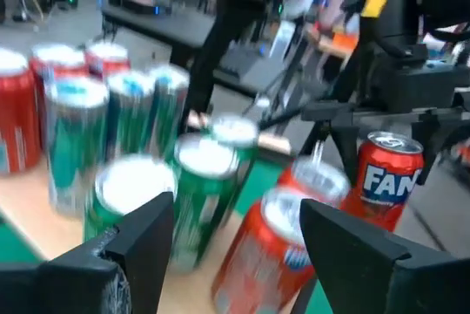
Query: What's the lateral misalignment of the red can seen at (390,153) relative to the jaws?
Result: right: 7 inches
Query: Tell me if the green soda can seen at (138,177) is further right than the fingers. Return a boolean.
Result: false
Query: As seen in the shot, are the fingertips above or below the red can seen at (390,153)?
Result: below
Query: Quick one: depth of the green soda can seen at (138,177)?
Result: 7 inches
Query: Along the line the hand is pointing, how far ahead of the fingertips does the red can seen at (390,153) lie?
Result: 7 inches
